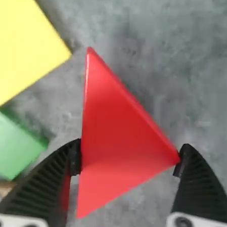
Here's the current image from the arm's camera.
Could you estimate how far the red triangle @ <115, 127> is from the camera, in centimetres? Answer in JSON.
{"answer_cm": 10.5}
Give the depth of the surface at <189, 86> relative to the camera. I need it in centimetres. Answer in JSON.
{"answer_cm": 12.2}
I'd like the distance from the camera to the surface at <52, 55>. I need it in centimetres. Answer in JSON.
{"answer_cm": 10.7}
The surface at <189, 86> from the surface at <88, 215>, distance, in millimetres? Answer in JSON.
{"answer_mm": 111}
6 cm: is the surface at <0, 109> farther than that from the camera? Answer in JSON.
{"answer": true}
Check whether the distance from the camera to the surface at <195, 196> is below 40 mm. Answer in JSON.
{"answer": false}
